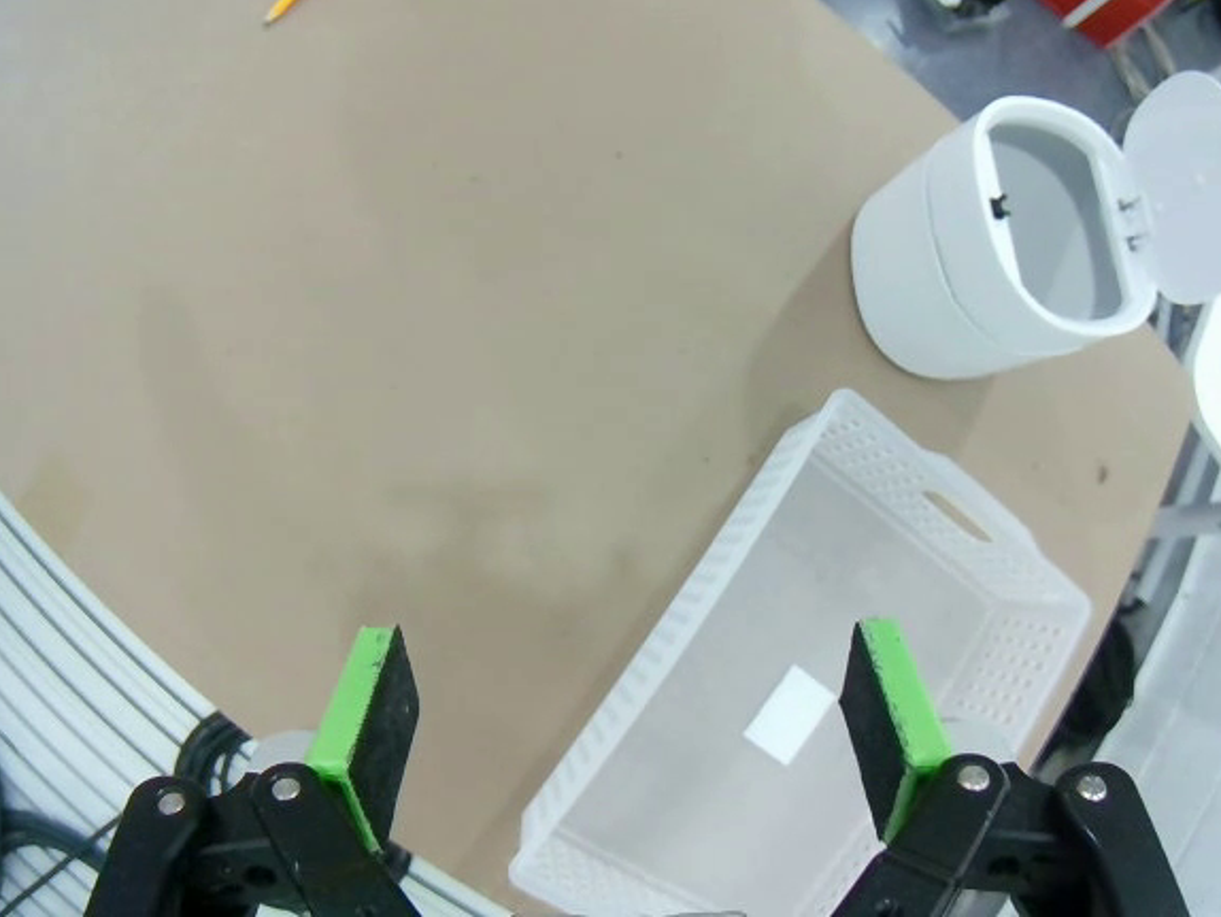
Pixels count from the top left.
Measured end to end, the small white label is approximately 5.1 cm.
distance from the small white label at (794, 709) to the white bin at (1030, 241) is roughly 32.2 cm
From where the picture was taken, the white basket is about 40.2 cm away.
